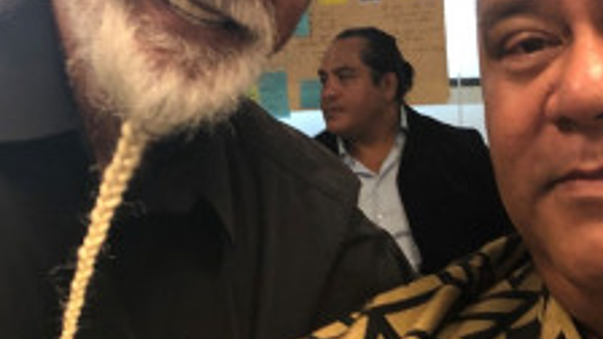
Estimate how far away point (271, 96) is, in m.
2.631
